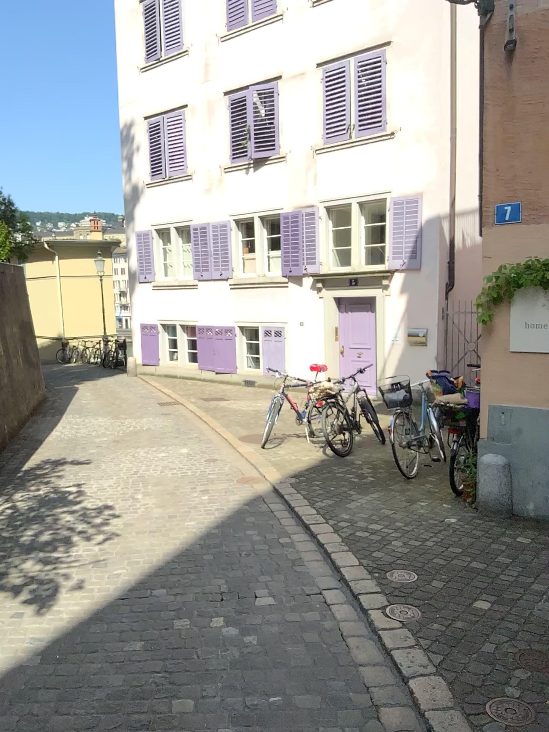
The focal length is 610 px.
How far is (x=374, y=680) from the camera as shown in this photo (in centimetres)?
272

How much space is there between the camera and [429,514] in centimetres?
495

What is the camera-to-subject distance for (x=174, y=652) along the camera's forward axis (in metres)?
2.96

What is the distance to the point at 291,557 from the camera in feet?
13.6

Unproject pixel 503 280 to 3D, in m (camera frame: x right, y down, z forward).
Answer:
(1.77, -0.65, 4.77)

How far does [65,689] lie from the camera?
2639mm

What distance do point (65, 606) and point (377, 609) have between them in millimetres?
1735

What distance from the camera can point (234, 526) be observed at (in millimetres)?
4801

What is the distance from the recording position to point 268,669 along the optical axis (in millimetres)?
2818

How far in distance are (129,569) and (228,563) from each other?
65 cm

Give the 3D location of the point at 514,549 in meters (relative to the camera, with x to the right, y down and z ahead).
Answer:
(1.64, 1.27, 4.20)

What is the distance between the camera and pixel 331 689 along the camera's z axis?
2670 mm

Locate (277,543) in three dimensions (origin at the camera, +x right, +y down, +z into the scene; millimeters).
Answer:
(12, 1299, 4430)

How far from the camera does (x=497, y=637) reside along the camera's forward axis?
298 centimetres
